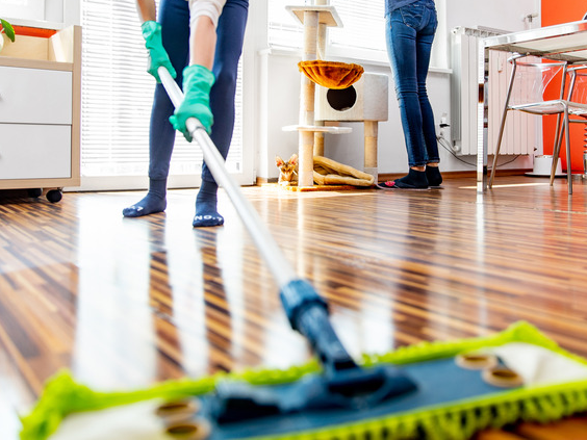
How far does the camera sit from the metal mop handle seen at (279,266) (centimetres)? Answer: 153.6 centimetres.
